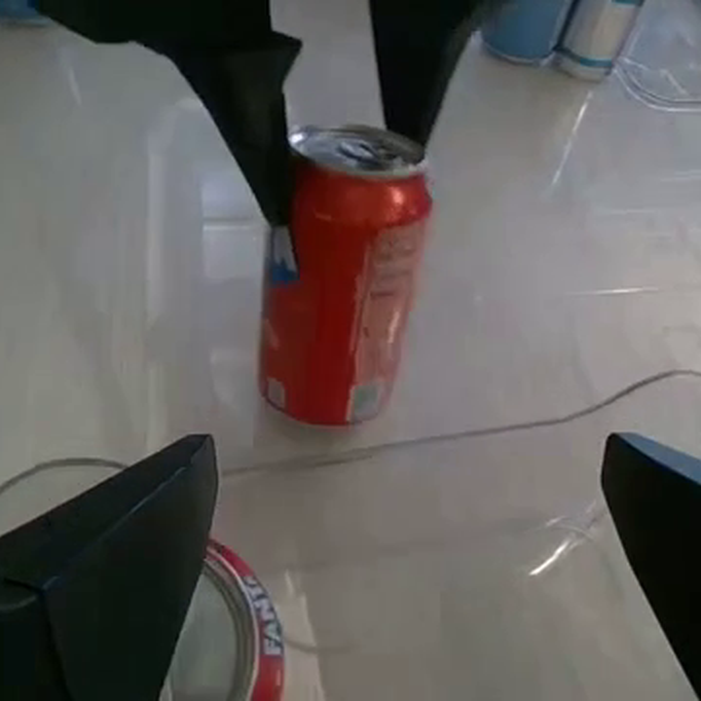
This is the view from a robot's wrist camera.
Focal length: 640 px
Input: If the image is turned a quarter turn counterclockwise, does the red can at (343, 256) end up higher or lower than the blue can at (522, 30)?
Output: lower
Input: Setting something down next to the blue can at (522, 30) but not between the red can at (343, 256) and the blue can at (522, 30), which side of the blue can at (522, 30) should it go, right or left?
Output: right
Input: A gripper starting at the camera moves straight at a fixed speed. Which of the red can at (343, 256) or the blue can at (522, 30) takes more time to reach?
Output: the blue can
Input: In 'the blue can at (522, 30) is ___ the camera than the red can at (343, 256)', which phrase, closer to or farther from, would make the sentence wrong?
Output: closer to
